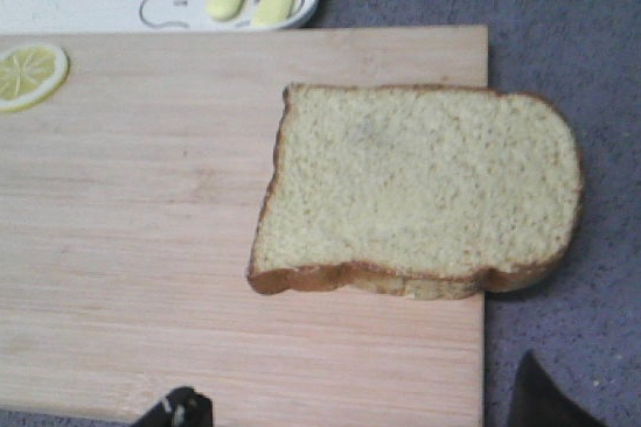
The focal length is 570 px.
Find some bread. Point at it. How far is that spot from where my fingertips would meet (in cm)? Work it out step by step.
Where the fingertips would meet: at (360, 424), depth ≈ 11.7 cm
Bread: at (415, 191), depth ≈ 25.6 cm
Ahead = object depth − fingertip depth = 25.6 − 11.7 = 13.9 cm
Right of the fingertips ≈ 2.8 cm
Down from the fingertips ≈ -6.5 cm
Straight-line distance = √(ahead² + right² + down²) = √(13.9² + 2.8² + (-6.5)²) = 15.6 cm
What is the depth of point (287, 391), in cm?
24.0
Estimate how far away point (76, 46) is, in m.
0.363
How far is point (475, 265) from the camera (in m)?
0.235
